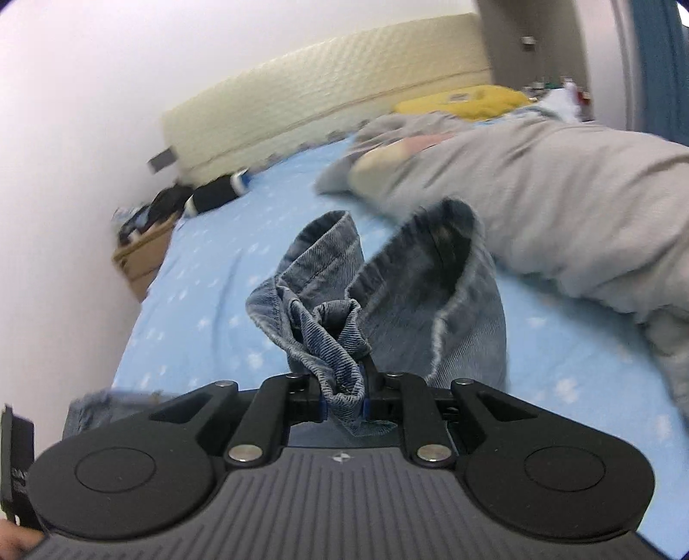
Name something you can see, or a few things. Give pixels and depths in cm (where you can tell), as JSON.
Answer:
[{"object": "jeans", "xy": [340, 345]}, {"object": "grey quilt", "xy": [560, 207], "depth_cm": 34.3}]

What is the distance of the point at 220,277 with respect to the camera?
0.79m

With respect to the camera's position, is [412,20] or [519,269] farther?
[412,20]

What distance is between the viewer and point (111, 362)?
105.4cm

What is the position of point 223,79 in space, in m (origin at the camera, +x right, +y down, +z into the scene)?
(-0.578, -0.962, 1.245)

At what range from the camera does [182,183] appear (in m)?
1.49

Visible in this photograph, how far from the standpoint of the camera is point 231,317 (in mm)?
641

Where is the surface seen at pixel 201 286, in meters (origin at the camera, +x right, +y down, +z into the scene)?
(-0.375, 0.015, 0.789)

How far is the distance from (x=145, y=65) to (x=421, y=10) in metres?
1.41

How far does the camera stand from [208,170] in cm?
141.7

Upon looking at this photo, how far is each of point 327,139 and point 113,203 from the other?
1174mm

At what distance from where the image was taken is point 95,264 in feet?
3.70

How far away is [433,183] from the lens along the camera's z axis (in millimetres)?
542

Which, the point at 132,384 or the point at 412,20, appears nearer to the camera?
the point at 132,384

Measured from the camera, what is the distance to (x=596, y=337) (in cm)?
33.8

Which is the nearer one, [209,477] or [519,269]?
[209,477]

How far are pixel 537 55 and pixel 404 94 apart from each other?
85.0 centimetres

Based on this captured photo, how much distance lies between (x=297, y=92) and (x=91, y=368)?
1.48m
